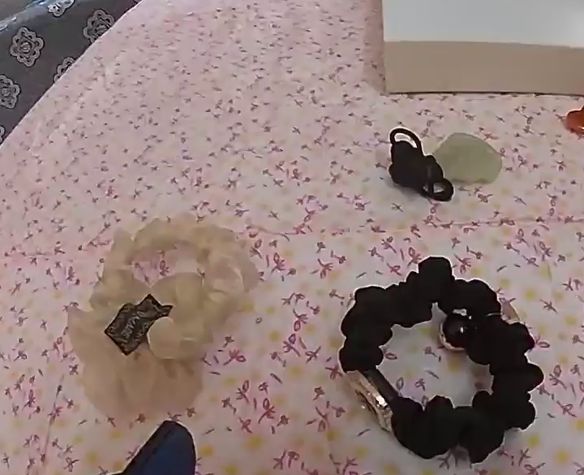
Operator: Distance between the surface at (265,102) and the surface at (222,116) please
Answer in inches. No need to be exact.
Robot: About 1 in.
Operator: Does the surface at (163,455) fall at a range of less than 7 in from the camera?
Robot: Yes.
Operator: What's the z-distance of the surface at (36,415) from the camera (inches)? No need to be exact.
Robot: About 7 in.
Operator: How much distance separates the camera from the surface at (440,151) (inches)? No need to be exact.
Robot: About 9 in.
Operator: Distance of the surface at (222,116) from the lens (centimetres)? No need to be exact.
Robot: About 30 cm.
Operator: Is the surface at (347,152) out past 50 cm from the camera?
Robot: No.
